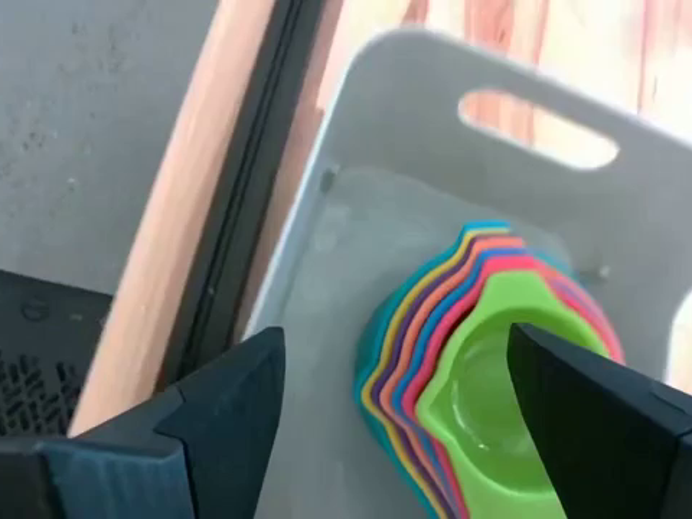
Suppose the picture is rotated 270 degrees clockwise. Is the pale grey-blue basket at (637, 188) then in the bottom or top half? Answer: top
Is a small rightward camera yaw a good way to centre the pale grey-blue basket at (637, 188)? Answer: yes
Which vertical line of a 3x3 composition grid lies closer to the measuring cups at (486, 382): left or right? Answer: right
